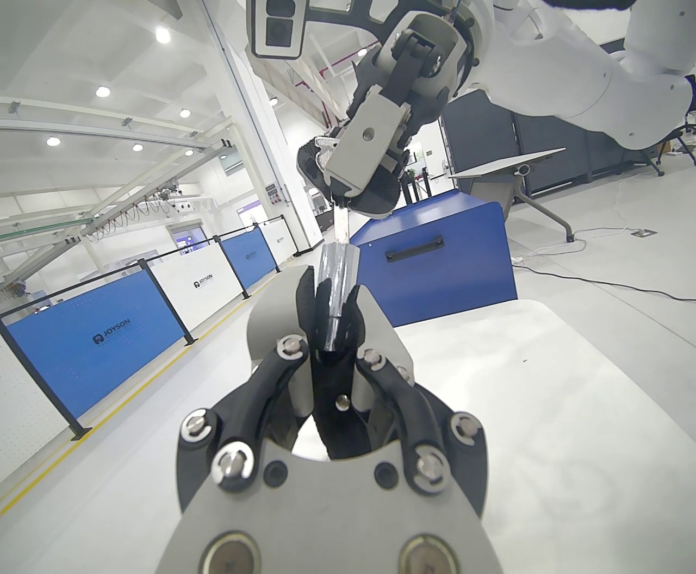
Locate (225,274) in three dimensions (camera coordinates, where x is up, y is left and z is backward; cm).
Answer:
(28.5, 178.9, -434.1)

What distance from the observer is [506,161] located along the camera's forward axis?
2230 mm

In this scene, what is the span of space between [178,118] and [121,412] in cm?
557.7

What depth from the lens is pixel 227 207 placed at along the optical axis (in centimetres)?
640.7

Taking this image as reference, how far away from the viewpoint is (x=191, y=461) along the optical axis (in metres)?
0.063

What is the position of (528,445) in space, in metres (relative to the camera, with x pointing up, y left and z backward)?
(-0.180, -0.229, -0.289)

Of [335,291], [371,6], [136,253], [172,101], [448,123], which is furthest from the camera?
[136,253]

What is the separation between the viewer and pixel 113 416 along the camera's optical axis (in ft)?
7.346

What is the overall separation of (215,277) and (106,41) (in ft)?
12.010

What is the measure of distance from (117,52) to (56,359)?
437.5cm

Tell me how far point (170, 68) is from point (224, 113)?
1.094 meters

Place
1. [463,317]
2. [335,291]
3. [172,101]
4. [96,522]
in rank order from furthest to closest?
[172,101] → [96,522] → [463,317] → [335,291]

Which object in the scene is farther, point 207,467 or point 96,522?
point 96,522

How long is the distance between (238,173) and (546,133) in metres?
5.927

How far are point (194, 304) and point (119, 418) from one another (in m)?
1.748

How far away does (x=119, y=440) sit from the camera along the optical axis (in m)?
1.816

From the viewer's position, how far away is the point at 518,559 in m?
0.201

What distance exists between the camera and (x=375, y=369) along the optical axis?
85 millimetres

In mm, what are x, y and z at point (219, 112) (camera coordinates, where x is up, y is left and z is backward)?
(3862, 2427, -5421)

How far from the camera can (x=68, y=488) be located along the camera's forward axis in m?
1.470

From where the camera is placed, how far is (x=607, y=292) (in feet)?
4.407

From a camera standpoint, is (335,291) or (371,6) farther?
(371,6)

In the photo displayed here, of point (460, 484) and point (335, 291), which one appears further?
point (335, 291)
